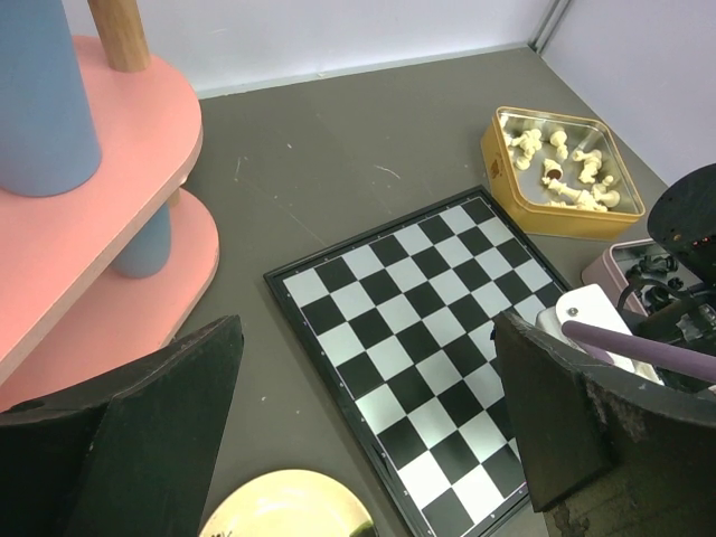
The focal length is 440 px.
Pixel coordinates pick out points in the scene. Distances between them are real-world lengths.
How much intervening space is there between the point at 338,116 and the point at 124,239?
43.2cm

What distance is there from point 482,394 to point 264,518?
227 millimetres

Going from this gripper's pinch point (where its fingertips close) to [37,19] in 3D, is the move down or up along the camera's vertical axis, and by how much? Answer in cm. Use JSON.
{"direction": "up", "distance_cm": 12.8}

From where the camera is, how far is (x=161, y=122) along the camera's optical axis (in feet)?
1.00

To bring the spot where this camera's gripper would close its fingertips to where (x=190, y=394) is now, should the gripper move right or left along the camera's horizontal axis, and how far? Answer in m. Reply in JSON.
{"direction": "left", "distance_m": 0.044}

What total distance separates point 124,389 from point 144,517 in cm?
2.7

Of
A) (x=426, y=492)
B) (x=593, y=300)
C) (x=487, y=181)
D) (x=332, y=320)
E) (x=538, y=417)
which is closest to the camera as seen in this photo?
(x=538, y=417)

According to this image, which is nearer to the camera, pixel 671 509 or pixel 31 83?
pixel 671 509

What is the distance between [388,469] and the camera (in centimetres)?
37.9

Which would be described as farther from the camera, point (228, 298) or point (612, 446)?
point (228, 298)

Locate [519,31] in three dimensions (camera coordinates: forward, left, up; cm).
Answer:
(83.7, -30.1, 45.9)

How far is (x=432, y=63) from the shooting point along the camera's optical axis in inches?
29.50

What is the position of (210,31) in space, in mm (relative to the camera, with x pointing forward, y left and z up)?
(560, 198, 307)

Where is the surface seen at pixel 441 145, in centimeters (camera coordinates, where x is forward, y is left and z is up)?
(63.9, -11.3, 18.0)

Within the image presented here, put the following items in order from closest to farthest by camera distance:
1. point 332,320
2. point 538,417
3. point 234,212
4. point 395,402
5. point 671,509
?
point 671,509, point 538,417, point 395,402, point 332,320, point 234,212

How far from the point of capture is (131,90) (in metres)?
0.31

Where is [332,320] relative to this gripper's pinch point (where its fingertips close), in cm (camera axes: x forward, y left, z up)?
(29.4, 3.2, -3.3)

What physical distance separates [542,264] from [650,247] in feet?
0.54

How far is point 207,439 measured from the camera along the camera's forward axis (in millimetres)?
119

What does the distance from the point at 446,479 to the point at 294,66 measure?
59.4 cm

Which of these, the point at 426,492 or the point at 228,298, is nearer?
the point at 426,492

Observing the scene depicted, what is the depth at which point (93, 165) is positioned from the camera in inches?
10.48

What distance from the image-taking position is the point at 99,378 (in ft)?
0.30

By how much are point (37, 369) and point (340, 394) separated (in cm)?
25.8

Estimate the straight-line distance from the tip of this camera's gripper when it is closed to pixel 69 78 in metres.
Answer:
0.21

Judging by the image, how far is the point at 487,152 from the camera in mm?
629

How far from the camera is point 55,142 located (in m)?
0.23
